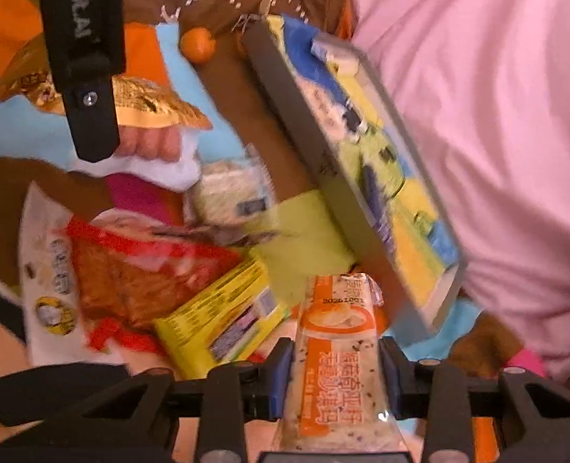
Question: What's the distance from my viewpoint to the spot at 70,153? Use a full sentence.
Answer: From where the picture was taken, the spot at 70,153 is about 20.7 cm away.

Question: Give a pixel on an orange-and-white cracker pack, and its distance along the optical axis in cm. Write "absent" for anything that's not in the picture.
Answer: 339,376, 11.0 cm

